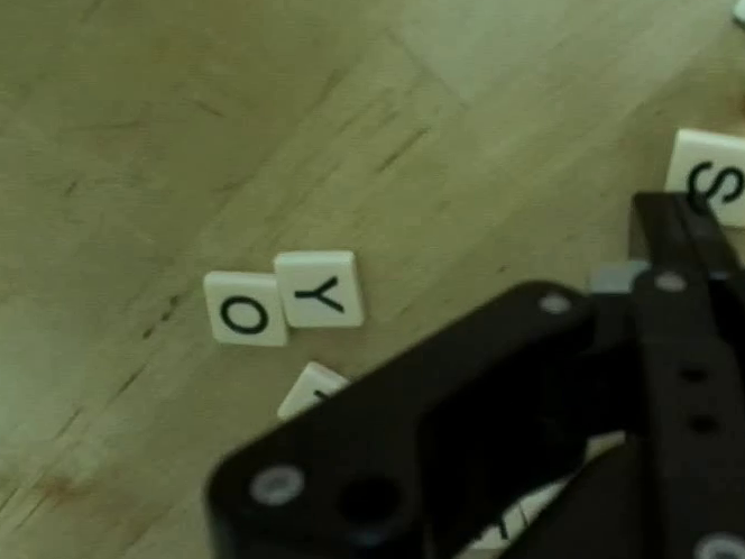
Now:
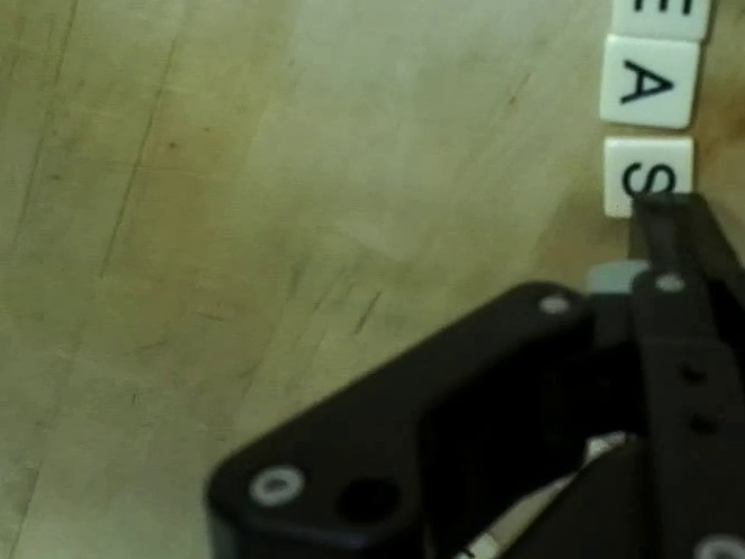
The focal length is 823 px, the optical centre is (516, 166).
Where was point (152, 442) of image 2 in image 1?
[76, 244]
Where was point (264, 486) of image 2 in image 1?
on the gripper
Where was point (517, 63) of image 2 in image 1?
out of view
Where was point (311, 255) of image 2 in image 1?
[358, 63]
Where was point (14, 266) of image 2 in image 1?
out of view
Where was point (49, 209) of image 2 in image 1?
out of view
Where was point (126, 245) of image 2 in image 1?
out of view
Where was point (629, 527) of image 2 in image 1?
on the gripper
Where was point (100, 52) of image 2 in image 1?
out of view
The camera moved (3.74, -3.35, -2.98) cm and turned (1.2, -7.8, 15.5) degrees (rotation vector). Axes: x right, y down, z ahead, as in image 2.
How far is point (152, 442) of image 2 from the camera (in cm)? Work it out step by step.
Same point in image 1: (76, 244)
Lens distortion: small
With the camera's turn undone = (76, 244) rotated by (-1.2, 7.8, -15.5) degrees = (245, 350)
Disparity in x = 245 - 152 = 93 px
Pixels from centre = 245 - 516 = -271 px
Depth = (focal length * move right - pixels from centre * move ahead) / disparity = (823 * 3.74 - (-271) * (-2.98)) / 93 = (3078.02 - 807.58) / 93 = 2270.44 / 93 = 24.4 cm
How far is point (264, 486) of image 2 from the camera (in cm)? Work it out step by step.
Same point in image 1: it moves with the camera, so can't triangulate
Depth by eye: about 8.5 cm
